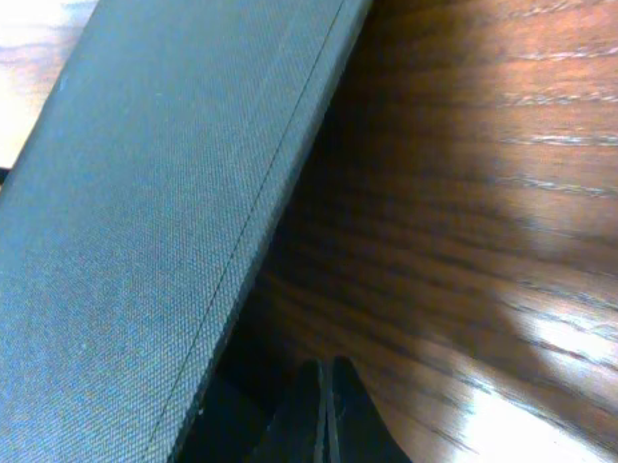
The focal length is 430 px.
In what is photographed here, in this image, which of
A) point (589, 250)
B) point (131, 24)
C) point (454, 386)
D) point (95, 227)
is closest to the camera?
point (589, 250)

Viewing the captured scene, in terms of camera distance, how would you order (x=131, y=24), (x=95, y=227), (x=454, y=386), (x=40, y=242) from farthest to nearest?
(x=131, y=24) → (x=40, y=242) → (x=95, y=227) → (x=454, y=386)

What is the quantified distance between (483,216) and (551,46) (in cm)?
3.4

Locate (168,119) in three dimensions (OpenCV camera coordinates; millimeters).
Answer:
(-38, -30, 117)

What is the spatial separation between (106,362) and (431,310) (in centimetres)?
7.3

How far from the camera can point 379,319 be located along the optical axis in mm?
113

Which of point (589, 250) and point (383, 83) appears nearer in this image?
point (589, 250)

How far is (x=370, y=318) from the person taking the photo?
0.115 m

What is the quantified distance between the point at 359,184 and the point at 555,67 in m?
0.051

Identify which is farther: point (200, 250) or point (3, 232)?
point (3, 232)

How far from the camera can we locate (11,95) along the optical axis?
0.447 metres

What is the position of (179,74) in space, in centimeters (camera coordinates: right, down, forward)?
(-3.7, -4.5, 12.5)

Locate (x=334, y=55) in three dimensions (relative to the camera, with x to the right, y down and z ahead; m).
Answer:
(0.005, -0.035, 0.085)

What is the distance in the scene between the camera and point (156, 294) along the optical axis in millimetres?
91

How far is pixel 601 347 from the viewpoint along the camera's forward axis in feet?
0.247

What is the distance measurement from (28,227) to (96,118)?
4.6 centimetres

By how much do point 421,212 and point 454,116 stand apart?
23 millimetres

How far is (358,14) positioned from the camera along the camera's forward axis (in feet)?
0.288

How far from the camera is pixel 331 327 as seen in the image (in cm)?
12.6

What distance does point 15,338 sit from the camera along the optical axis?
0.414 ft

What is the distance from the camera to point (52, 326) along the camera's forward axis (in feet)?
0.378

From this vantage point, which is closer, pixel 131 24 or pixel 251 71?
pixel 251 71

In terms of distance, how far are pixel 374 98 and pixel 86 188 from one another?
0.092m
